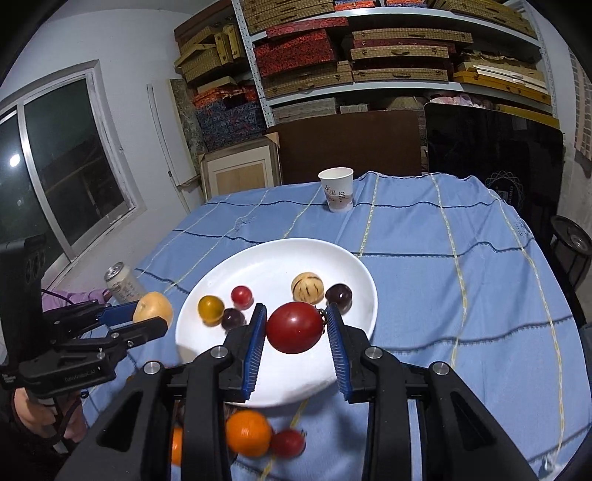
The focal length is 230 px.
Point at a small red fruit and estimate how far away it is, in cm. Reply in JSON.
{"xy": [241, 294], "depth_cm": 29.6}
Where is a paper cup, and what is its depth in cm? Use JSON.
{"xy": [337, 179], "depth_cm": 42.5}
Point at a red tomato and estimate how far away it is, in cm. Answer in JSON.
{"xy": [295, 326], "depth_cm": 10.8}
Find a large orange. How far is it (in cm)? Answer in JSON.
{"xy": [249, 433], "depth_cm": 14.2}
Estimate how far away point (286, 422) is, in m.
0.178
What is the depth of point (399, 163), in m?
1.105
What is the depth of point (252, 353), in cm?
8.2
